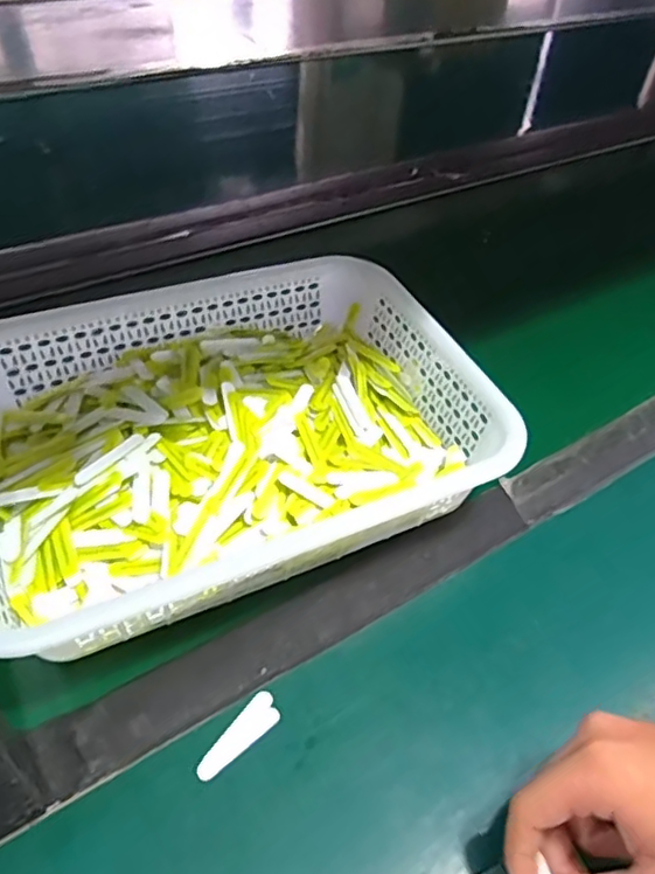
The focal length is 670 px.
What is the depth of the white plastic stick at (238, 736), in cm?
37.2
